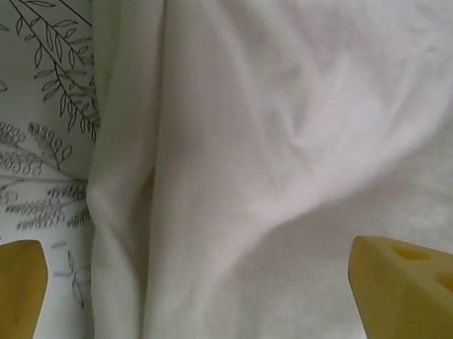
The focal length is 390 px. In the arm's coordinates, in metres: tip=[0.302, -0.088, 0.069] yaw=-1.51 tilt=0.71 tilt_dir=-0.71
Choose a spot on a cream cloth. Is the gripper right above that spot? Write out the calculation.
Cream cloth: pixel (300, 69)
Where the gripper would land: (157, 233)
Offset right in the image: about 0.058 m
Offset up in the image: about 0.052 m
Image right, in the arm's axes = (cos(yaw), sin(yaw)) = (cos(-1.51), sin(-1.51)) = (0.061, -0.998)
Image up, in the arm's axes = (-sin(yaw), cos(yaw)) = (0.998, 0.061)
Move = offset right * image right + offset up * image up = 0.058 * (0.061, -0.998) + 0.052 * (0.998, 0.061) = (0.055, -0.055) m
New position = tip + move = (0.302, -0.088) + (0.055, -0.055) = (0.357, -0.143) m
Distance to move = sqrt(0.055^2 + (-0.055)^2) = 0.078 m
Lined up (within 0.02 m)? 0.078 >= 0.02, so no
